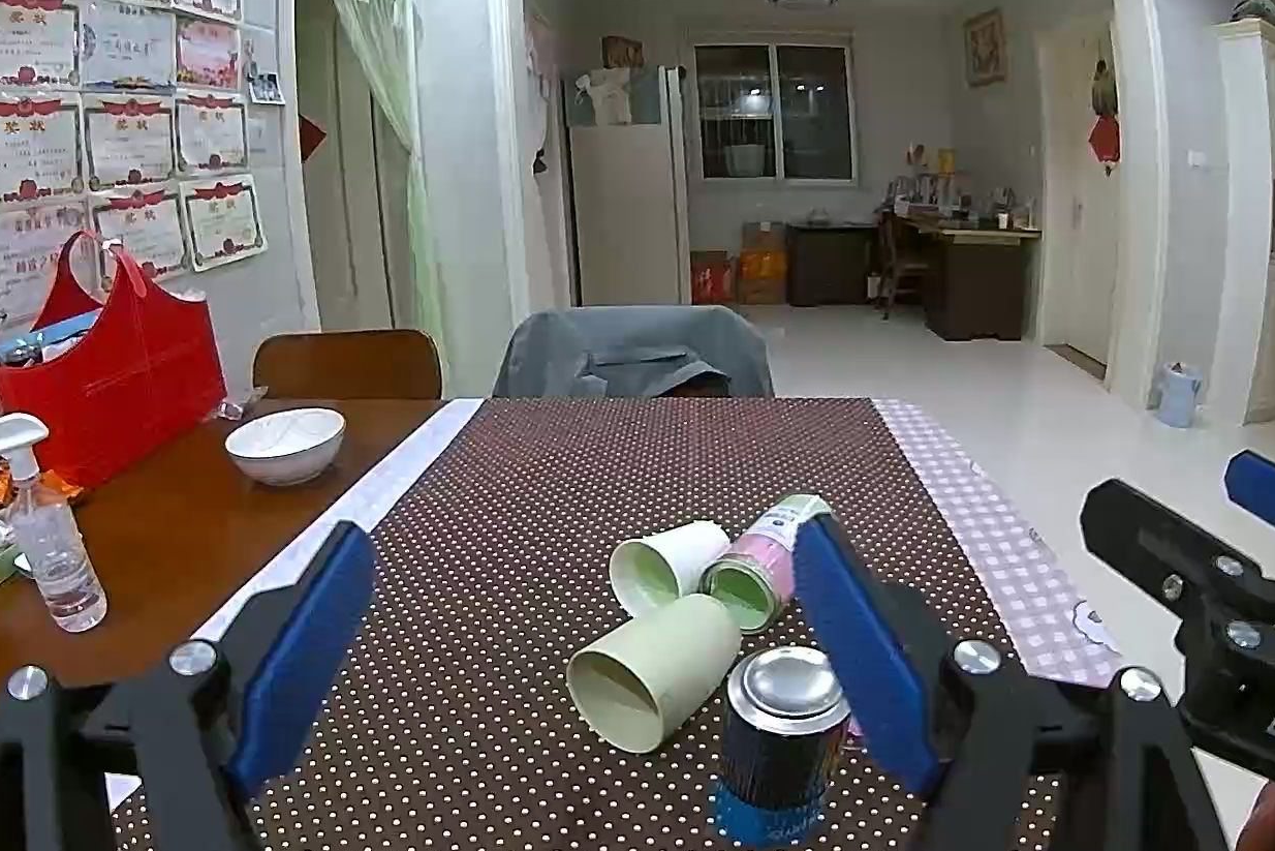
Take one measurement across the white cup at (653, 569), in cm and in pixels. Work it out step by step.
Actual span ≈ 10.4 cm
Edges: (612, 587), (729, 538)
Span in pixels = sqrt((729 - 612)^2 + (587 - 538)^2) = 127 px
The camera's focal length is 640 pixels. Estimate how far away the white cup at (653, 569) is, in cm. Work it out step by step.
Depth = focal length * actual span / span in pixels = 640 * 10.4 / 127 = 52.4 cm
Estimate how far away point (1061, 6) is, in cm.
256.0
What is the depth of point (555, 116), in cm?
356.4
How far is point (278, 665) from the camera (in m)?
0.08
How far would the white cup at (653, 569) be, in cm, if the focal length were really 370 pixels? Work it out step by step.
Depth = focal length * actual span / span in pixels = 370 * 10.4 / 127 = 30.3 cm
